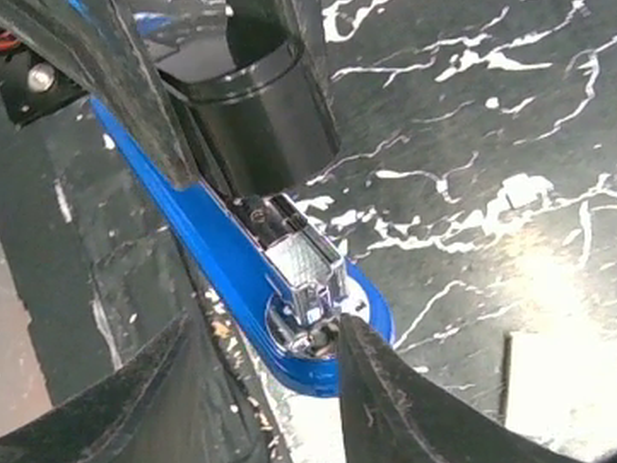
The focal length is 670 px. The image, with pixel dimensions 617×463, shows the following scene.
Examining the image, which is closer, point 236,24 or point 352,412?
point 352,412

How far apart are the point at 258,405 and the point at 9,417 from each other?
175 mm

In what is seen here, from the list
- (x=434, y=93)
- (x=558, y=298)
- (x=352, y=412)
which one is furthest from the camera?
(x=434, y=93)

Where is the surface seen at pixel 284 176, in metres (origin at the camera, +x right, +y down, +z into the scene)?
(-0.005, -0.010, 0.128)

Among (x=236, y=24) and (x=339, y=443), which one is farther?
(x=339, y=443)

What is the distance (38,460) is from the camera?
2.67 inches

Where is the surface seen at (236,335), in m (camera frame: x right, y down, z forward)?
(-0.045, 0.066, 0.420)

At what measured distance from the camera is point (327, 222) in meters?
0.415

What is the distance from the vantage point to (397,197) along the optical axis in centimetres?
40.9

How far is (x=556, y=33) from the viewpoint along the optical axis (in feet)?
1.329

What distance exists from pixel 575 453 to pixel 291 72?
0.326m

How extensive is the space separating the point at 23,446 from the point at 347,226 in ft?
1.131

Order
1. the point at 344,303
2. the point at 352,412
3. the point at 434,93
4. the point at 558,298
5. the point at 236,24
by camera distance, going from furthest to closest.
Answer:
1. the point at 434,93
2. the point at 558,298
3. the point at 344,303
4. the point at 236,24
5. the point at 352,412

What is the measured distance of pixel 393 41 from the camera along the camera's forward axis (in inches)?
16.66

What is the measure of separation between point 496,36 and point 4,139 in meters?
0.340

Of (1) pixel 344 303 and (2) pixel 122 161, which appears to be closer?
(1) pixel 344 303

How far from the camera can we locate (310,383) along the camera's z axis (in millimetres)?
176

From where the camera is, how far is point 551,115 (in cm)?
39.9

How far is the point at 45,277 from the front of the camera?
448 millimetres

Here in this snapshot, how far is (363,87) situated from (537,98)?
0.339ft

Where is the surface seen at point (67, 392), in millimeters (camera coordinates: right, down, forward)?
(-159, 106, 433)

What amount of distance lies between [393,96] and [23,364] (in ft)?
0.991

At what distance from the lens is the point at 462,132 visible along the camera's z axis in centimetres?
40.7
